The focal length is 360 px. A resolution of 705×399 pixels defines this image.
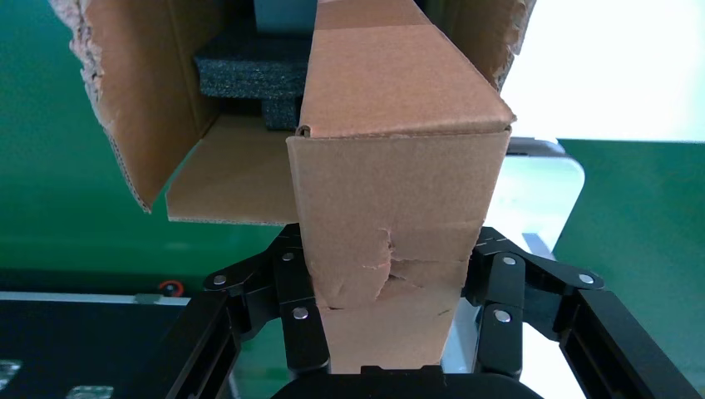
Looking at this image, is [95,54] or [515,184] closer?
[95,54]

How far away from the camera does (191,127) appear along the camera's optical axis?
405 millimetres

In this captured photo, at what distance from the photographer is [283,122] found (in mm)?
430

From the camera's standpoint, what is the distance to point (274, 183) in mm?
371

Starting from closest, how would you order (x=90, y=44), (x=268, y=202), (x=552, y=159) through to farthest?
1. (x=90, y=44)
2. (x=268, y=202)
3. (x=552, y=159)

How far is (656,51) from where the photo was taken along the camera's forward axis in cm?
42.5

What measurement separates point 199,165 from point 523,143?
86.6cm

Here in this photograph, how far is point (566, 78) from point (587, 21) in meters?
0.06

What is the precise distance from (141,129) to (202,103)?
0.429ft

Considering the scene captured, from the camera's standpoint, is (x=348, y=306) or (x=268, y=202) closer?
(x=348, y=306)

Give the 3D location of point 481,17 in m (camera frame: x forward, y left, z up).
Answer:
(0.279, -0.099, 0.144)

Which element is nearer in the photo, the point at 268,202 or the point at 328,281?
the point at 328,281

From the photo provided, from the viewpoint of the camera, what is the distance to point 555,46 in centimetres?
42.1

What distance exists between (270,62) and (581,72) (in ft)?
1.22

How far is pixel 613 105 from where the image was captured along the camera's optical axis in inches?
18.17

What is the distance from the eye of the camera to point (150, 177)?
323mm

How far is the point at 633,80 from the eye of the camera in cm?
44.4

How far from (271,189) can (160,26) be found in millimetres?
176

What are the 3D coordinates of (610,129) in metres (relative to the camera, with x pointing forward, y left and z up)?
(0.480, -0.344, 0.100)

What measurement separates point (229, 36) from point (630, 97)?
51.2cm

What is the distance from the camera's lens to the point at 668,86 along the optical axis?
44.9 centimetres

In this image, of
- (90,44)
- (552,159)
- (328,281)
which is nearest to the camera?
(328,281)

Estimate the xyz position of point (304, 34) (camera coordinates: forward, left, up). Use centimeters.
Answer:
(45.9, 6.2, 21.6)
